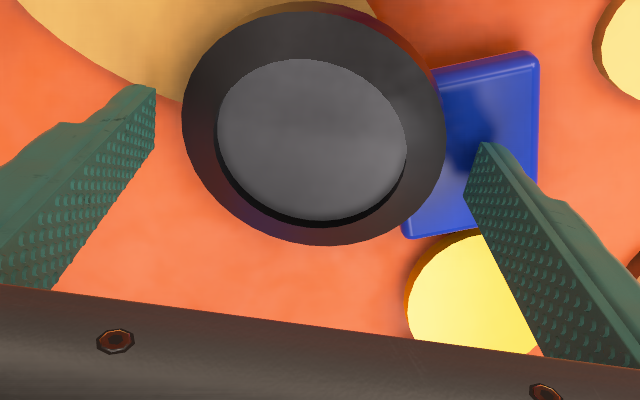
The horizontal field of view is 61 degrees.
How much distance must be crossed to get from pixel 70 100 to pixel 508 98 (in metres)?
0.172

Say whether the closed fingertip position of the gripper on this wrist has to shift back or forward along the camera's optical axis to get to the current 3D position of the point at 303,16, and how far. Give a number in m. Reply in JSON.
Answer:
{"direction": "back", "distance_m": 0.032}

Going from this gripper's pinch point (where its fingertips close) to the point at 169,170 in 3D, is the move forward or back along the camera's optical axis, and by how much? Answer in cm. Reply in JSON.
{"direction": "forward", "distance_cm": 2.9}

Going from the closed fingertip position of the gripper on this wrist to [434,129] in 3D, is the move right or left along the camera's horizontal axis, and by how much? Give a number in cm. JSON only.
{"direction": "right", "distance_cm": 4.2}

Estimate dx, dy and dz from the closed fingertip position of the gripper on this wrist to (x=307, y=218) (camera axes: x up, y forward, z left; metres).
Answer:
(-0.029, 0.019, 0.004)

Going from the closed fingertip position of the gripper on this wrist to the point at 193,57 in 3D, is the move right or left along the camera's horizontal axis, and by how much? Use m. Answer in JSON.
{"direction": "left", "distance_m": 0.047}

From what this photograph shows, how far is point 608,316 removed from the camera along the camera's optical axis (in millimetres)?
116

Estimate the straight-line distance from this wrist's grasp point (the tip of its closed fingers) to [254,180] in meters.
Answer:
0.030

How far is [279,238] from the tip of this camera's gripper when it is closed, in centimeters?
4.9

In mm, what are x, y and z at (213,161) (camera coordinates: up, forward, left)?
(15, 210, 41)

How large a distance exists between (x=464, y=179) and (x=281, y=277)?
0.326ft

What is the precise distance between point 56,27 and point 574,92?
20.4 centimetres

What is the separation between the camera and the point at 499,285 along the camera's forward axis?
255 millimetres

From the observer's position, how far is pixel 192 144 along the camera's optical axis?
0.211 meters

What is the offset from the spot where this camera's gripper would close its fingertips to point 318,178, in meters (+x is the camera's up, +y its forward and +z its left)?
(-0.013, 0.006, -0.001)

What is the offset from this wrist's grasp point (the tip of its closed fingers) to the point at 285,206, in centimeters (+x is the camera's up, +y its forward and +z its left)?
(-2.4, 1.7, 1.3)

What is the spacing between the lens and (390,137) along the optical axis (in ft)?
0.648

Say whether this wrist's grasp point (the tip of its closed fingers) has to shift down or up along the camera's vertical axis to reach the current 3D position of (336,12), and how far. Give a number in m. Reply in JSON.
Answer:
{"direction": "up", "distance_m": 0.040}

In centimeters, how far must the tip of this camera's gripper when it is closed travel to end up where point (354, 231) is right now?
4.0

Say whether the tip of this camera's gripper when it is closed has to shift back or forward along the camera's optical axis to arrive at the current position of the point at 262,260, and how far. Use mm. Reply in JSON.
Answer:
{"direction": "forward", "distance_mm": 52}
